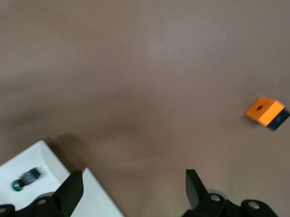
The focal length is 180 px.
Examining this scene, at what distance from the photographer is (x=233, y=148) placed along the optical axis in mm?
615

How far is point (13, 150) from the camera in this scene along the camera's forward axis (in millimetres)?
638

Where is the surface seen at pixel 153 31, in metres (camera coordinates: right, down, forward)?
(0.023, -0.233, 0.523)

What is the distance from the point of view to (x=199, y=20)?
51.2 centimetres

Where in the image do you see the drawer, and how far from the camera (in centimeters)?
(49, 165), 56.0 centimeters

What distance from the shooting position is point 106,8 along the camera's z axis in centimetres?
51.0

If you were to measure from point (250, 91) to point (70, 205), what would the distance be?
599 millimetres

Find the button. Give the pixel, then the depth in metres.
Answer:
[26, 179], 0.555 metres

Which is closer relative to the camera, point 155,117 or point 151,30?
point 151,30

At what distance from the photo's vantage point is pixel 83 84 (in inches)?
22.43

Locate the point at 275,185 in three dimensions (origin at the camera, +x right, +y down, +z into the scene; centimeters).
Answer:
(48.3, 28.5, 64.7)

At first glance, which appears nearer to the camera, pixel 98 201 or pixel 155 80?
pixel 155 80

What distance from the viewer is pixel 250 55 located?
53.3cm

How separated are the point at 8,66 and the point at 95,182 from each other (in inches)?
19.33

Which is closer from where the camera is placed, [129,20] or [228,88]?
[129,20]

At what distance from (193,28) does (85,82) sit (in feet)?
1.24

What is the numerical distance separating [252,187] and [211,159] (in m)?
0.20

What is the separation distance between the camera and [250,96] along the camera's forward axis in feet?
1.86

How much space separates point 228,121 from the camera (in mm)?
590
